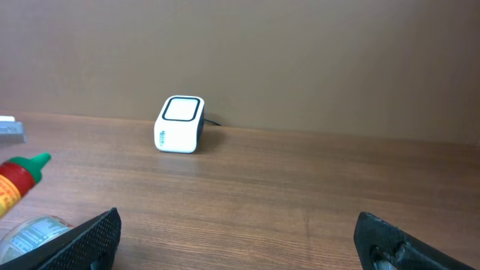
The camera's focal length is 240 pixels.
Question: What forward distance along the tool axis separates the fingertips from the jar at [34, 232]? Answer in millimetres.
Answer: 95 mm.

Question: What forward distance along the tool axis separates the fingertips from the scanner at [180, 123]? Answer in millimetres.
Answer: 389 mm.

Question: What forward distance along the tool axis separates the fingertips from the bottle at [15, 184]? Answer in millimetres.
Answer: 88 mm.

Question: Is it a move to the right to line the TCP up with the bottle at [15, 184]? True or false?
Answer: False.

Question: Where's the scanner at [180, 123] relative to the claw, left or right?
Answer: Left.

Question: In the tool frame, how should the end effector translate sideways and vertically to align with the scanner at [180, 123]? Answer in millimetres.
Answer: 120 mm left / 115 mm down.

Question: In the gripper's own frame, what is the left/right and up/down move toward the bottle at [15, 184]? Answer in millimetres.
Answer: 181 mm left / 47 mm down.

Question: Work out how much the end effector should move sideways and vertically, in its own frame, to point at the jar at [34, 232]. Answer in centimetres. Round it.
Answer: 19 cm left / 11 cm down.

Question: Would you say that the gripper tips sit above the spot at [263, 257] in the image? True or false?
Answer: True.

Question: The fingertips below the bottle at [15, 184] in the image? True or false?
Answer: True.

